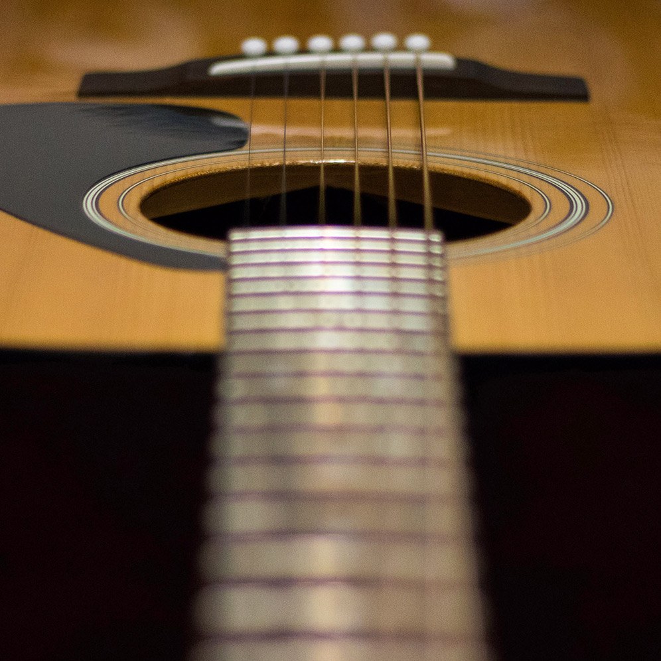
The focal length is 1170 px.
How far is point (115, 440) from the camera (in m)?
0.231
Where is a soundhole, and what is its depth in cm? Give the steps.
Location: (302, 200)
Opposite edges: (143, 200), (528, 203)
Size in the image = √((528 - 143)² + (203 - 200)²) = 385 px
Actual size ≈ 10.9 cm
Depth = focal length × actual size / size in the image = 1170 × 10.9 / 385 = 33.1 cm
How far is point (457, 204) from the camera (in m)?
0.325
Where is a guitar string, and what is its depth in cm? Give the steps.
Location: (423, 148)
Opposite edges: (418, 53), (429, 231)
Size in the image = √((429 - 418)² + (231 - 53)²) = 178 px
Actual size ≈ 4.7 cm
Depth = focal length × actual size / size in the image = 1170 × 4.7 / 178 = 30.9 cm
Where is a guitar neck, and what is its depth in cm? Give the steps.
Location: (339, 456)
Opposite edges: (336, 231), (342, 656)
Size in the image = √((342 - 336)² + (656 - 231)²) = 425 px
Actual size ≈ 8.0 cm
Depth = focal length × actual size / size in the image = 1170 × 8.0 / 425 = 22.0 cm
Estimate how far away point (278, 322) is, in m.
0.243
